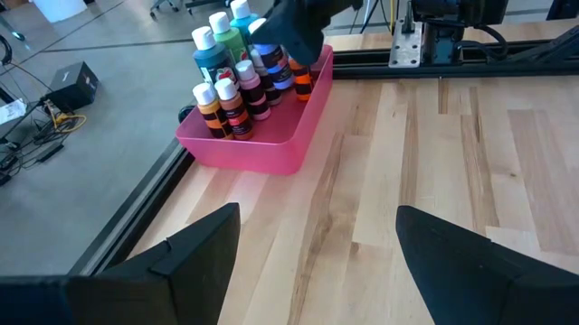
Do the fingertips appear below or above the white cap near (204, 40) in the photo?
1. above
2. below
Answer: 2. below
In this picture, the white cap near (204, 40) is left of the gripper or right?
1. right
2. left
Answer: 2. left
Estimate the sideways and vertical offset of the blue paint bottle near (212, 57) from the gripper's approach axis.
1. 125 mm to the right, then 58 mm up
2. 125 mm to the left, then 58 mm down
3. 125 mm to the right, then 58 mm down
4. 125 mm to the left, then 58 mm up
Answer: 4. 125 mm to the left, then 58 mm up
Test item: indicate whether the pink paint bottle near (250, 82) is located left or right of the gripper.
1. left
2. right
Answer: 1. left
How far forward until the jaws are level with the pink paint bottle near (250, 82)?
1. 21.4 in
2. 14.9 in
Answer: 2. 14.9 in
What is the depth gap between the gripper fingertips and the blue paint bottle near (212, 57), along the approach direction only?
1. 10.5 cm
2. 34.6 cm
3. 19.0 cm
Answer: 2. 34.6 cm
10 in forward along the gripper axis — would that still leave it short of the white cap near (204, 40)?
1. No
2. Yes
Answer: 2. Yes
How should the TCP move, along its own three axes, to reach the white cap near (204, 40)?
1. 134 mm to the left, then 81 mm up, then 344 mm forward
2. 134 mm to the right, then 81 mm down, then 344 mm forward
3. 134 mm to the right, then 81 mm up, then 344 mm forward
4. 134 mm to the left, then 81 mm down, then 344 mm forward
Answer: 1. 134 mm to the left, then 81 mm up, then 344 mm forward
